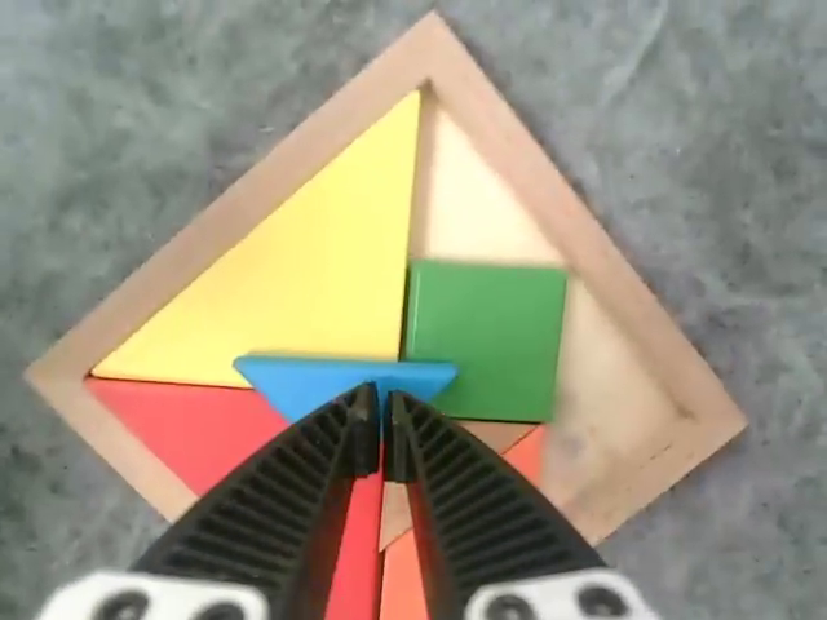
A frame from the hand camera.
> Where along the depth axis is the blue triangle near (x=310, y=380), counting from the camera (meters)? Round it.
0.14 meters
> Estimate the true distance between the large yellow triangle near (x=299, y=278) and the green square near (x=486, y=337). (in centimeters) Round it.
5 centimeters
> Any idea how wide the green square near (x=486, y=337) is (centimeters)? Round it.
4 centimeters
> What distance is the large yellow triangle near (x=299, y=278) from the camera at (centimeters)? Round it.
14 centimeters
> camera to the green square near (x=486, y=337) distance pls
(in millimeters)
136 millimeters
